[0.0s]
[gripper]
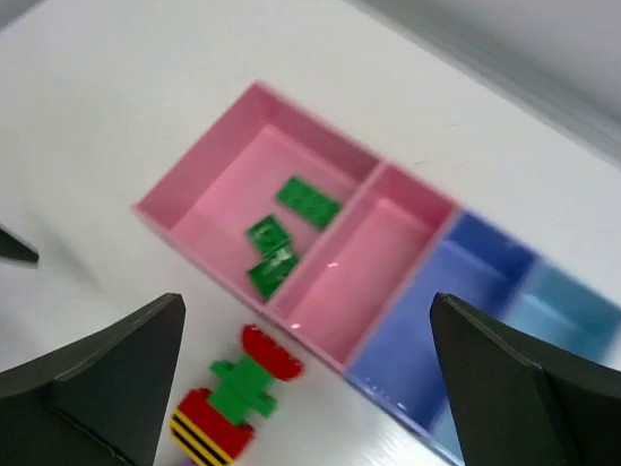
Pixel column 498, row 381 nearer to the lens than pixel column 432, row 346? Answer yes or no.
Yes.
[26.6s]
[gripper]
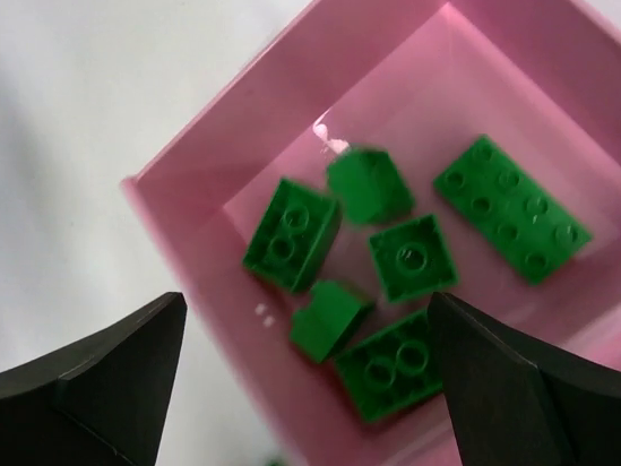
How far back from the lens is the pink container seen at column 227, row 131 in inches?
It's 7.8 inches away.
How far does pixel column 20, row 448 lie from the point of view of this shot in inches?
Around 2.6 inches.
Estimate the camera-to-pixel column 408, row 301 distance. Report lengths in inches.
Roughly 8.2 inches.
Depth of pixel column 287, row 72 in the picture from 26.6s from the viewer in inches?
Its depth is about 7.4 inches.
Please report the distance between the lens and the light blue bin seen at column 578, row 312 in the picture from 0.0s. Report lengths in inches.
Estimated at 14.5 inches.
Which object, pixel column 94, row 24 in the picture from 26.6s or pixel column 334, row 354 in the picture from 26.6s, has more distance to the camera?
Pixel column 94, row 24 in the picture from 26.6s is deeper.
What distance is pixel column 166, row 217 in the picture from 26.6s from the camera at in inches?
Depth: 7.5 inches.
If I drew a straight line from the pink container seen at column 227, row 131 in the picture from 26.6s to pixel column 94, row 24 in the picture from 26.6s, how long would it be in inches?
roughly 7.0 inches
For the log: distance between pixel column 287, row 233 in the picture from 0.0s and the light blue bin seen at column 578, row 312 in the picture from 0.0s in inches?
Close to 10.2 inches.
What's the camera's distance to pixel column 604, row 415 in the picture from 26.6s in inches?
2.4 inches from the camera.
